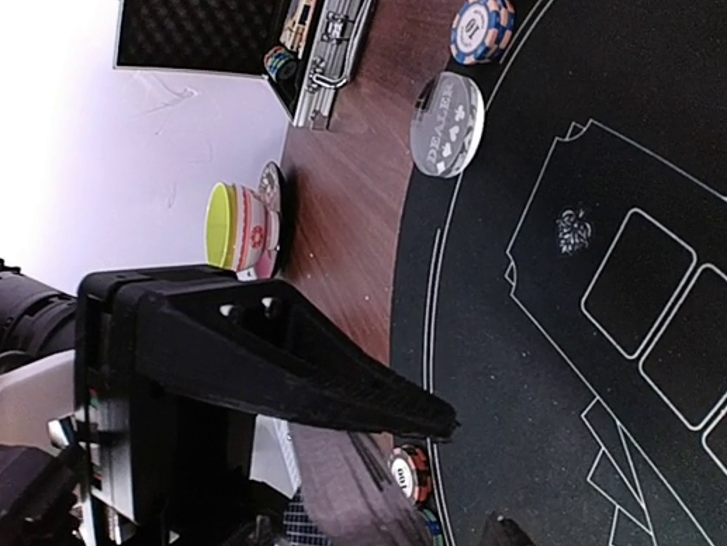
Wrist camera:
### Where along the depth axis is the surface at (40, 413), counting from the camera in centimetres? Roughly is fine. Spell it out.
eleven centimetres

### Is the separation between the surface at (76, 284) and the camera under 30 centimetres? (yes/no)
no

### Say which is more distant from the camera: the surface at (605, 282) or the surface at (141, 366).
the surface at (605, 282)

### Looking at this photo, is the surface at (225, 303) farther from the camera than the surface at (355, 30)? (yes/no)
no

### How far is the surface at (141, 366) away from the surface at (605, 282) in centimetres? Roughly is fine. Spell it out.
sixteen centimetres

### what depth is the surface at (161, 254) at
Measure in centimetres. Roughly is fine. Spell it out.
seventy-two centimetres

